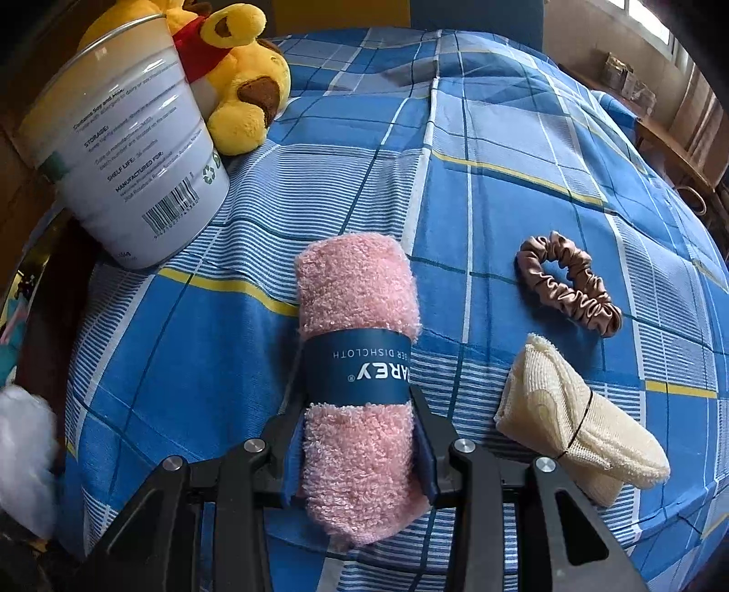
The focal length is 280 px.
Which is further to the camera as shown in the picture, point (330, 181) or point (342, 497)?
point (330, 181)

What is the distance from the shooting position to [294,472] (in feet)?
0.248

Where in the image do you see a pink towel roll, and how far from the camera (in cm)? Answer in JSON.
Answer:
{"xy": [360, 345], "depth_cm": 9.8}

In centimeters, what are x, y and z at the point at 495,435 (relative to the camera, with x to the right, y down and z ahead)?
(6.3, 5.4, 11.0)

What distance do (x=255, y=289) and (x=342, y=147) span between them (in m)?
0.148

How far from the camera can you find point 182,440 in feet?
0.376

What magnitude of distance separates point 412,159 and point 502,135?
120mm

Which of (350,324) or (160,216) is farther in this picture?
(160,216)

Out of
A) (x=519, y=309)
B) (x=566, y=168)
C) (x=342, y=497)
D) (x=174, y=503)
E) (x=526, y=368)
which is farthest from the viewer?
(x=566, y=168)

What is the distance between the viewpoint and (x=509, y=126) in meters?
0.217

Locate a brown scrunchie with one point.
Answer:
(569, 283)

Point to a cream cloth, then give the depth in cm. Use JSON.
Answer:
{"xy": [578, 419], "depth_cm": 8.8}

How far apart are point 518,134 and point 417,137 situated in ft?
0.396

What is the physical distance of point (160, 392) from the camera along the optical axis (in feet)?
0.415

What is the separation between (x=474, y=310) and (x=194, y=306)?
0.526 ft

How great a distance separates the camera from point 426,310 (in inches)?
5.48

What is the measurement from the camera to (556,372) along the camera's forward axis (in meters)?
0.096

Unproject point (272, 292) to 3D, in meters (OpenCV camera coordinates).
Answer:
(-0.047, -0.014, 0.149)

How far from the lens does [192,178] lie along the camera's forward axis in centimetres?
14.8

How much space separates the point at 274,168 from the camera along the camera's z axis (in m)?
0.199
